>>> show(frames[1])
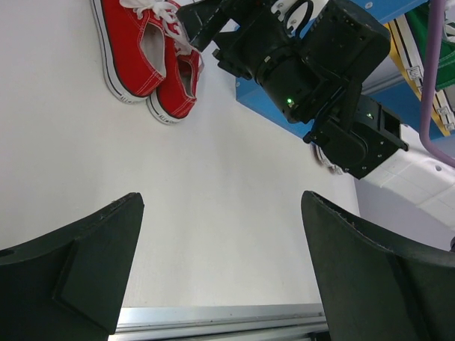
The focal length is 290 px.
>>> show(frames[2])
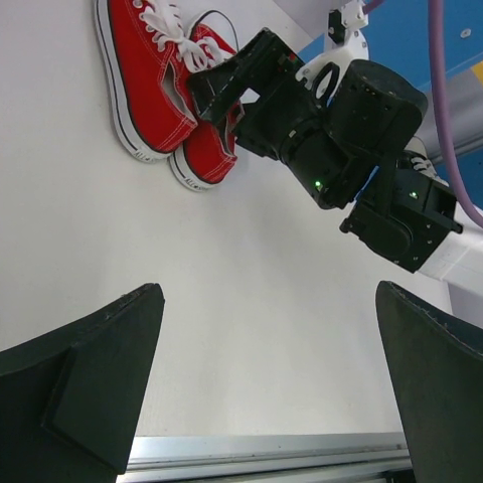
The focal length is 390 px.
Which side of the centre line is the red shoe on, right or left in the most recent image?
Left
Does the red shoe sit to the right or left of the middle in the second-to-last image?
Left
